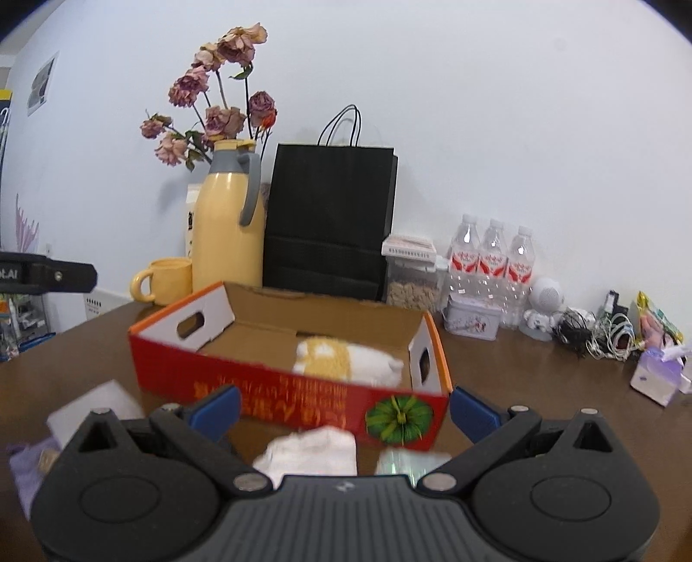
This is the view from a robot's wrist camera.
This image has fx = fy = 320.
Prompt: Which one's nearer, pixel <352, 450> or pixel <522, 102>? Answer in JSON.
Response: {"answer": "pixel <352, 450>"}

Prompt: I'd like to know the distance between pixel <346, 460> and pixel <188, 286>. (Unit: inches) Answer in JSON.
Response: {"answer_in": 19.1}

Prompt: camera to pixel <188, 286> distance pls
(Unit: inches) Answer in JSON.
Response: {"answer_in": 22.6}

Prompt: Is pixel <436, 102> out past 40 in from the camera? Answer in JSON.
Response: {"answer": false}

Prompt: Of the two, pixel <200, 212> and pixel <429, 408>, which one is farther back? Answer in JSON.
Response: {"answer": "pixel <200, 212>"}

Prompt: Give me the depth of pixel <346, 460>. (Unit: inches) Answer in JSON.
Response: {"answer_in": 9.5}

